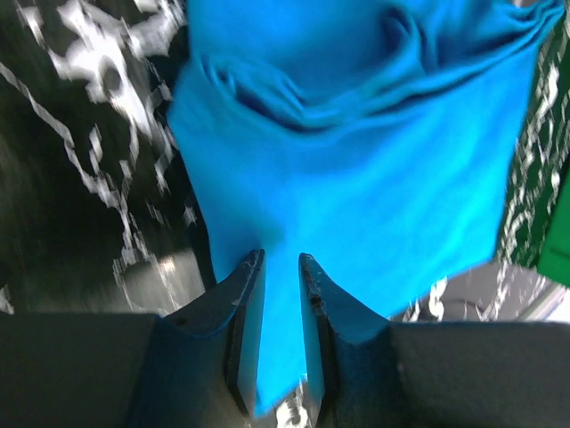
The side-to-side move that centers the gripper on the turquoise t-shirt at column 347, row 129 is 3 cm right.
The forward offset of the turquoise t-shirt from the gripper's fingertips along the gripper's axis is 5 cm.
